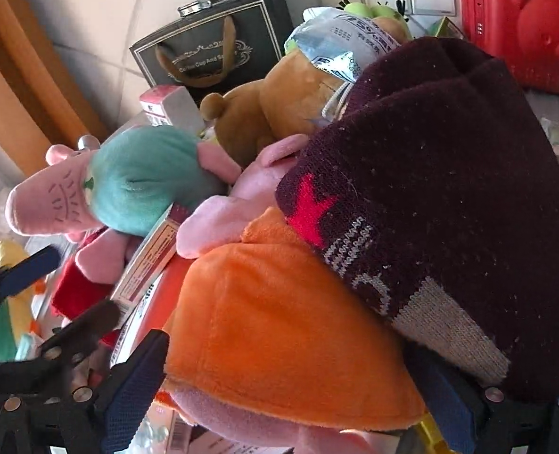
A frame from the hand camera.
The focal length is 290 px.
How far is pixel (377, 85) from me, looking through this camera? No need to be exact. Tell me briefly.

10 cm from the camera.

Roughly how much farther back than the foil packet @ (342, 45) is pixel (149, 244)? No need to be exact. Tell me briefly.

4 cm farther.

Give the depth of pixel (95, 355) relative to the camera. No need to be exact. Tell me briefly.

Maybe 22 cm.

Is the orange pig @ (276, 332) less than 20 cm away from where the picture was taken? Write 1 for yes and 0 for no.

1

What's the z-distance of pixel (217, 340) from the camera? No need to be exact. Tell me briefly.

The camera is 8 cm from pixel (217, 340).

